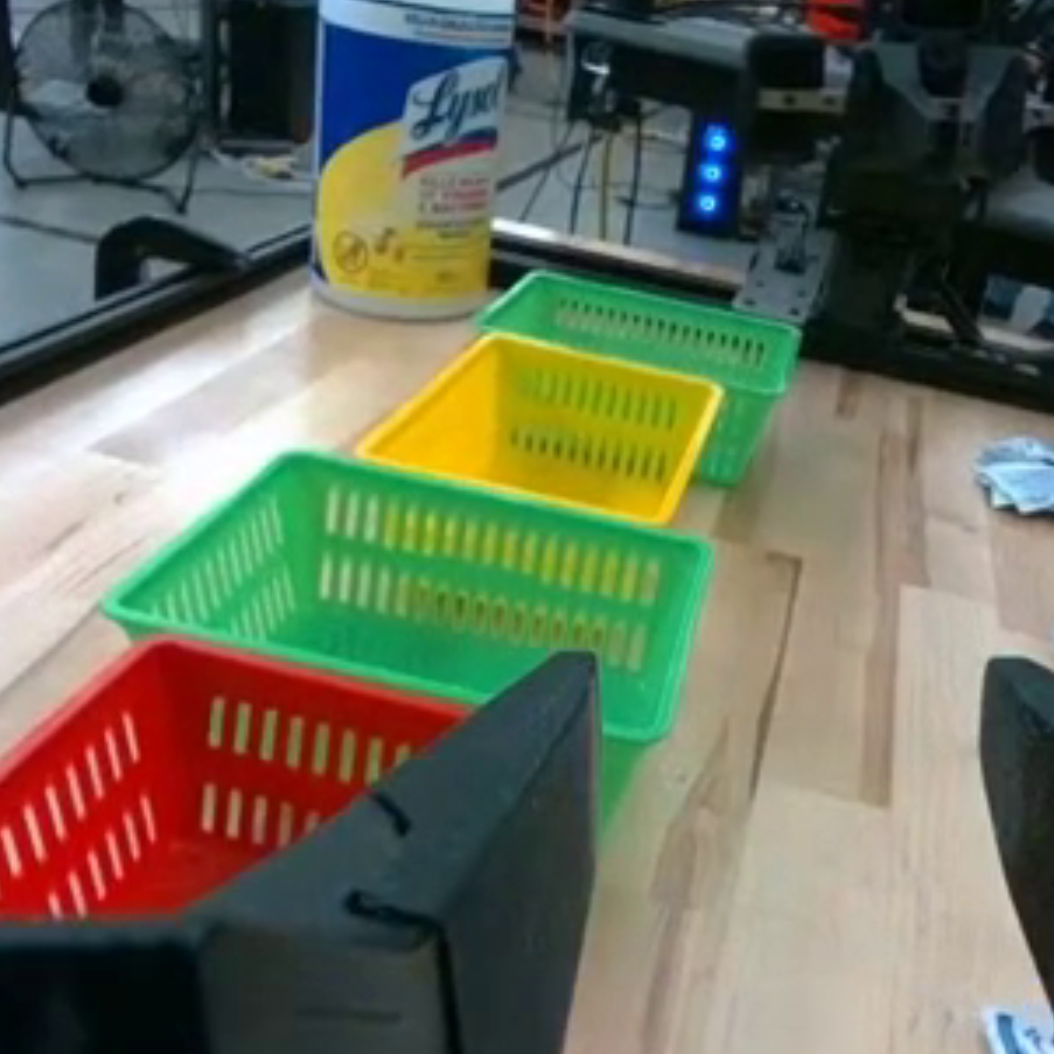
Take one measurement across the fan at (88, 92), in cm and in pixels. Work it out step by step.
True size ≈ 49.1 cm
Opposite edges: (19, 92), (194, 92)
Size in pixels = 194 - 19 = 175 px
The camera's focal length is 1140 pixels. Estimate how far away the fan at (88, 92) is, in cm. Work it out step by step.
Distance from the camera = focal length · true size / size in pixels = 1140 · 49.1 / 175 = 319.9 cm
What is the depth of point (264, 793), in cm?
28.7
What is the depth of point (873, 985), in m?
0.266
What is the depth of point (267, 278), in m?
0.635
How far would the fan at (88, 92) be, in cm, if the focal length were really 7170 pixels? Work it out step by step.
Distance from the camera = focal length · true size / size in pixels = 7170 · 49.1 / 175 = 2011.7 cm
